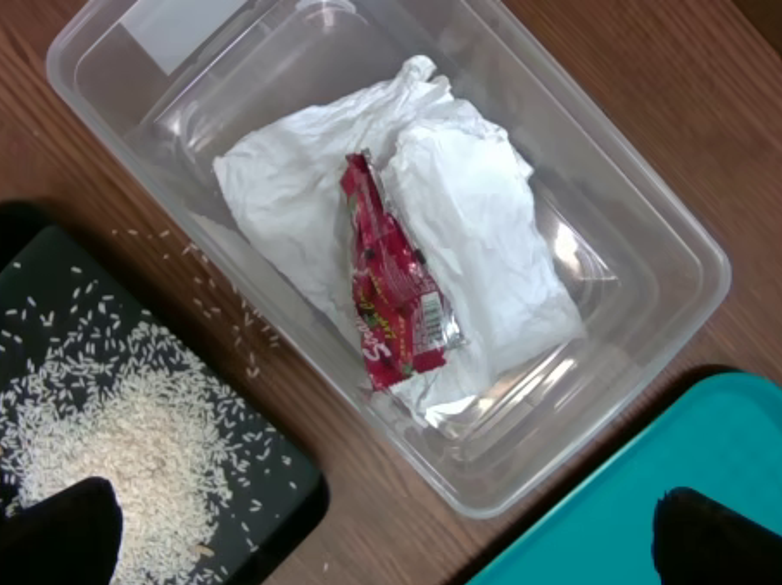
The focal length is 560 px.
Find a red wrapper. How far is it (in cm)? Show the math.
Pixel: (406, 318)
Opposite edges: (355, 153), (418, 371)
Apparent size = √((418 − 355)² + (371 − 153)²) = 227 px
Physical size ≈ 13.0 cm
Depth = focal length × physical size / apparent size = 560 × 13.0 / 227 = 32.1 cm
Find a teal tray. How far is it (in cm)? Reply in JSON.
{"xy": [736, 446], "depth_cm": 38.2}
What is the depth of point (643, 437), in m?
0.377
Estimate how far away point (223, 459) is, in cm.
36.7
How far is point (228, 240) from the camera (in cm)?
35.8
